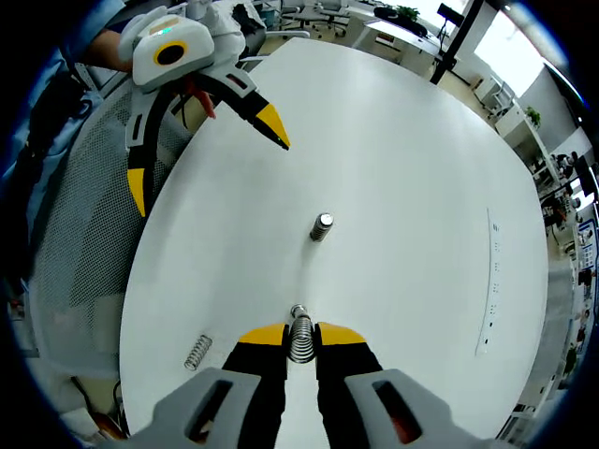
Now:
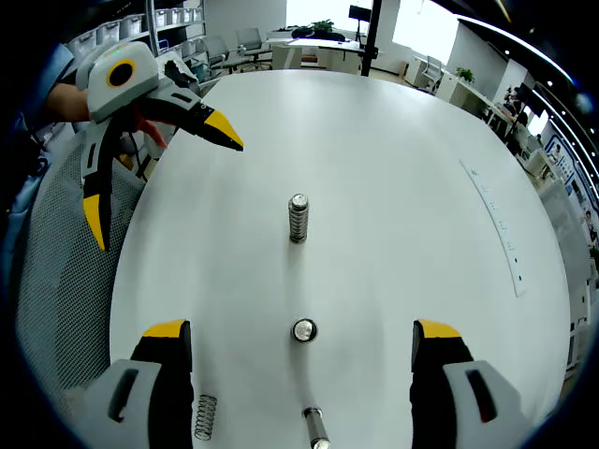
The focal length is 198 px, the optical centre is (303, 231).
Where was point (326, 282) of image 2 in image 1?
[326, 282]
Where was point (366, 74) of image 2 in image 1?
[436, 80]
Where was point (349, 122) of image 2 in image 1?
[401, 133]
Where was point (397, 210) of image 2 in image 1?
[408, 240]
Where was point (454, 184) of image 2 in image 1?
[472, 231]
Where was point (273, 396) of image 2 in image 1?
hidden
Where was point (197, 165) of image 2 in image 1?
[245, 135]
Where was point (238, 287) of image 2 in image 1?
[256, 264]
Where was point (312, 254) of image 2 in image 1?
[325, 254]
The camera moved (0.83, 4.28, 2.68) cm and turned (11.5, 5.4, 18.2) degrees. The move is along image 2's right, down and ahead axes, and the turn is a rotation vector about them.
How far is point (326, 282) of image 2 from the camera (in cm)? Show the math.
In image 1: (326, 282)
Lens distortion: small
With the camera's turn undone = (326, 282) rotated by (-11.5, -5.4, -18.2) degrees = (331, 318)
Parallax in y = 318 − 282 = 36 px
Pixels from centre = 318 − 231 = 87 px
Depth = (focal length × move down − pixels from centre × move ahead) / parallax = (198 × 4.28 − 87 × 2.68) / 36 = (847.44 − 233.16) / 36 = 614.28 / 36 = 17.1 cm
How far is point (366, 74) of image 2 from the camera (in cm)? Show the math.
In image 1: (436, 80)
Lens distortion: too large to triangulate
Depth ≈ 63.3 cm
